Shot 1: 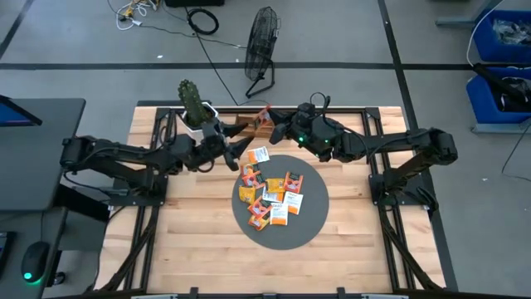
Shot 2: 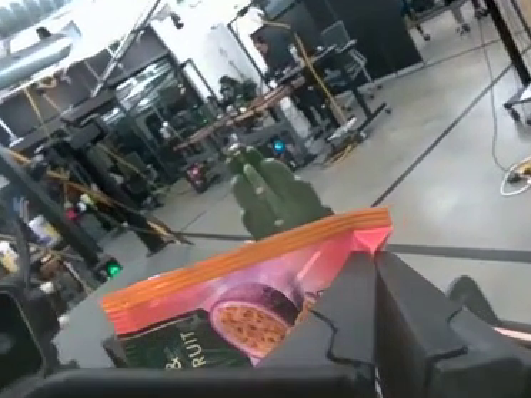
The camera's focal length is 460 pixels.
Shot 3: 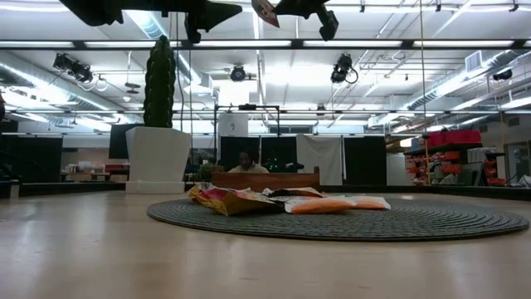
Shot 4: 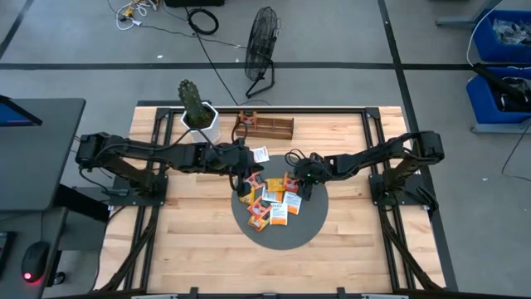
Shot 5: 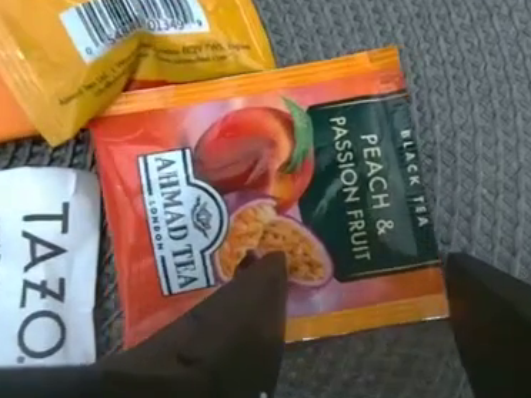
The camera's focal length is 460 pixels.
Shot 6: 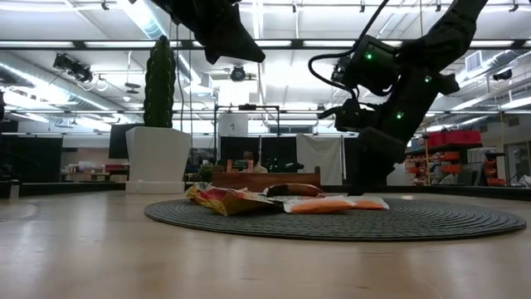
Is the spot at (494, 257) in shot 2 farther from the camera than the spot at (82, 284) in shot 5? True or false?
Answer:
True.
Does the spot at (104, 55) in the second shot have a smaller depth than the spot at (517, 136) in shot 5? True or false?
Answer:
False.
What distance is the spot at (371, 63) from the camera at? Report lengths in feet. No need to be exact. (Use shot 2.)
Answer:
Approx. 17 feet.
